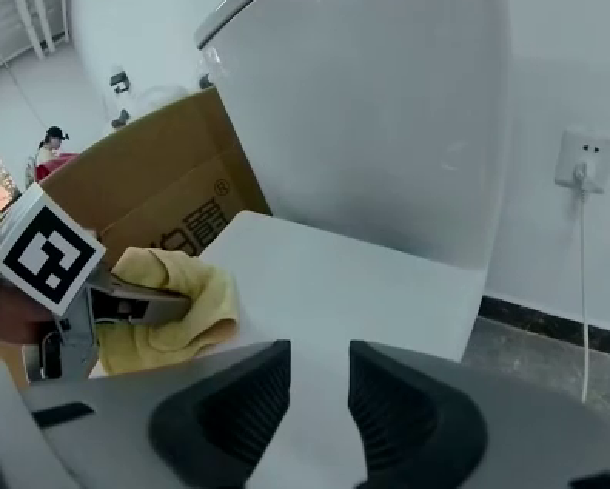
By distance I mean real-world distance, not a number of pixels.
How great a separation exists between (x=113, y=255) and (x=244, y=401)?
420 millimetres

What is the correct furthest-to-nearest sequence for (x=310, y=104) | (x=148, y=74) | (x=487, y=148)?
(x=148, y=74) > (x=310, y=104) > (x=487, y=148)

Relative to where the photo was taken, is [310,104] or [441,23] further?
[310,104]

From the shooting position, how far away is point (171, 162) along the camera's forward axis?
37.9cm

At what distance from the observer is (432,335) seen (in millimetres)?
156

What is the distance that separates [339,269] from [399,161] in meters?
0.119

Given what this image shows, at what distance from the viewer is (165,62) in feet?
2.252

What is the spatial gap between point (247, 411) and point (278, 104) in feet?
0.908

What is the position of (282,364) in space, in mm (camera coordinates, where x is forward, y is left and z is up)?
(105, 11, -57)

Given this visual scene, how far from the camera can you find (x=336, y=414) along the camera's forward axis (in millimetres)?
150

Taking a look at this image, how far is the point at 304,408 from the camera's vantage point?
162 mm

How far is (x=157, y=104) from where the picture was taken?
0.445 metres

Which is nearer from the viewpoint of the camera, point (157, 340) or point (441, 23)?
point (441, 23)

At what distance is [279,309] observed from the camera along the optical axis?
0.233m

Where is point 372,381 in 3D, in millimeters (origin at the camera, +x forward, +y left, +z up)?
(89, -27, -58)

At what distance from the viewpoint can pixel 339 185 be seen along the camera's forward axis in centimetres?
26.4

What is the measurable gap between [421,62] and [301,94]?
12.5cm

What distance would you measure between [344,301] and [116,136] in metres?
0.421

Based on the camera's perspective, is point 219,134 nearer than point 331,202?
No

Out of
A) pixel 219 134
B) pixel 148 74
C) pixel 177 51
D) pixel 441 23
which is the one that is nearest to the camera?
pixel 441 23

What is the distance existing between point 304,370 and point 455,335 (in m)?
0.121

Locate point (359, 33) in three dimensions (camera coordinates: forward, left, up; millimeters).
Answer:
(134, -40, 160)

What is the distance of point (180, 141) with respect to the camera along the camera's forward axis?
37.8cm
